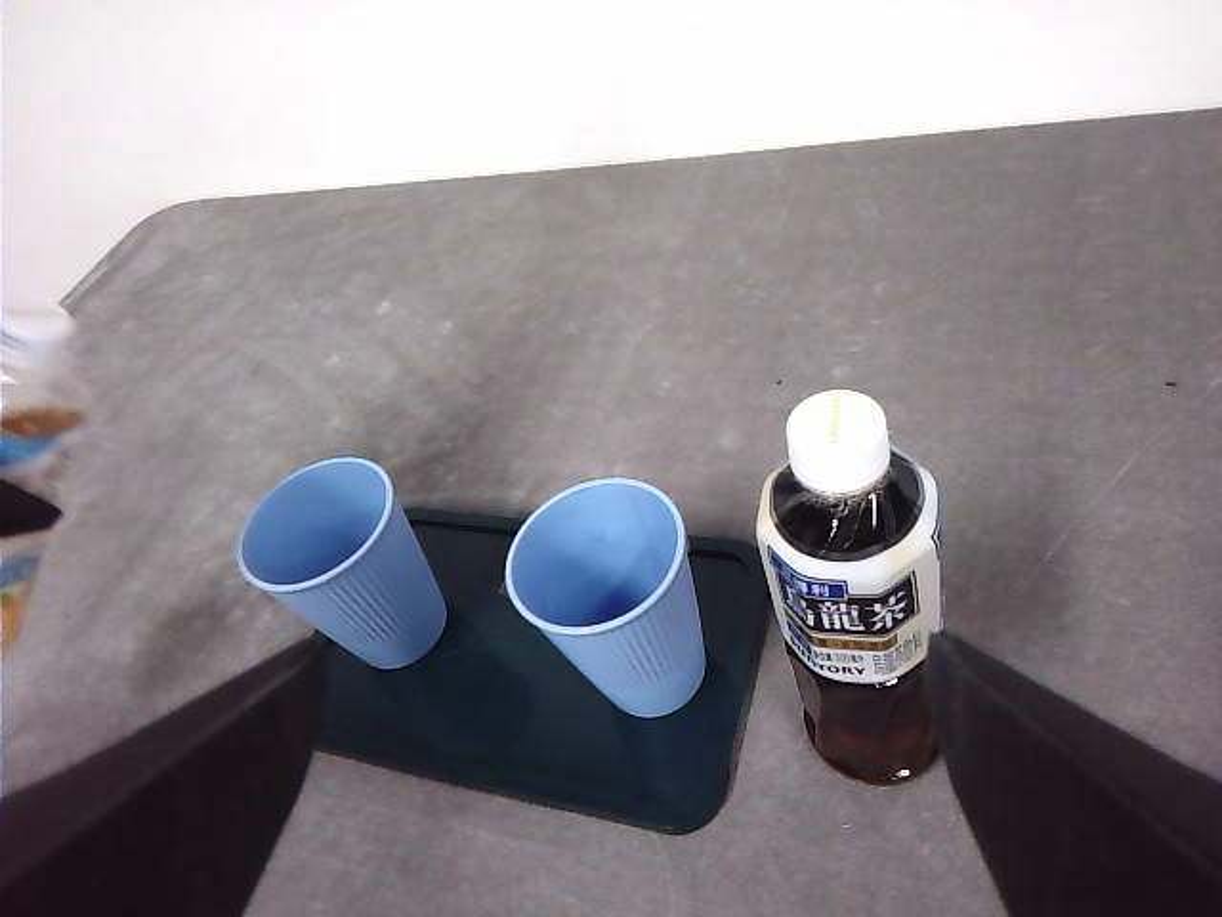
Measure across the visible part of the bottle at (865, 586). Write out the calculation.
True size ≈ 5.6 cm
Opposite edges: (769, 589), (939, 585)
Apparent size = sqrt((939 - 769)^2 + (589 - 585)^2) = 170 px
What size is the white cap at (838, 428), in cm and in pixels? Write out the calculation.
True size ≈ 3.2 cm
Opposite edges: (838, 390), (838, 493)
Apparent size = 493 - 390 = 103 px
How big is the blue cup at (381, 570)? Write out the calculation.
True size ≈ 11.7 cm
Opposite edges: (270, 493), (445, 615)
Apparent size = sqrt((445 - 270)^2 + (615 - 493)^2) = 213 px
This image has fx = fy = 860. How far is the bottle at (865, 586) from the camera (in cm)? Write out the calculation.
Depth = focal length * true size / apparent size = 860 * 5.6 / 170 = 28.3 cm
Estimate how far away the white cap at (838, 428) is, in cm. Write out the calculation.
Depth = focal length * true size / apparent size = 860 * 3.2 / 103 = 26.7 cm
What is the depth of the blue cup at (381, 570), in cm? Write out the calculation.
Depth = focal length * true size / apparent size = 860 * 11.7 / 213 = 47.2 cm
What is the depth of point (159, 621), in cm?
55.9
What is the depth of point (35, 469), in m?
0.341
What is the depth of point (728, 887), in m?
0.376
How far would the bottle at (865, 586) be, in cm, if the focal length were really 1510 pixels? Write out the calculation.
Depth = focal length * true size / apparent size = 1510 * 5.6 / 170 = 49.7 cm
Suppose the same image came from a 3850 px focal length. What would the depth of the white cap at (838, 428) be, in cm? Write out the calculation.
Depth = focal length * true size / apparent size = 3850 * 3.2 / 103 = 119.6 cm
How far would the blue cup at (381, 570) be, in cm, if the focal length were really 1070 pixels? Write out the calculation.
Depth = focal length * true size / apparent size = 1070 * 11.7 / 213 = 58.8 cm
